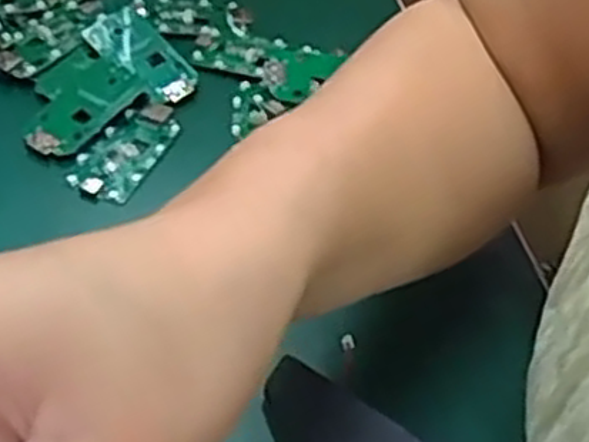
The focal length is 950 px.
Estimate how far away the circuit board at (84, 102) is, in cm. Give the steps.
Opposite edges: (27, 147), (121, 64)
Real size: about 5.9 cm
Apparent size = sqrt((121 - 27)^2 + (147 - 64)^2) = 125 px
Distance from the camera = focal length * real size / apparent size = 950 * 5.9 / 125 = 44.8 cm
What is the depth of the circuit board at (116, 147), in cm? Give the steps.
Opposite edges: (165, 105), (85, 197)
Real size: about 5.6 cm
Apparent size = sqrt((165 - 85)^2 + (197 - 105)^2) = 122 px
Distance from the camera = focal length * real size / apparent size = 950 * 5.6 / 122 = 43.6 cm
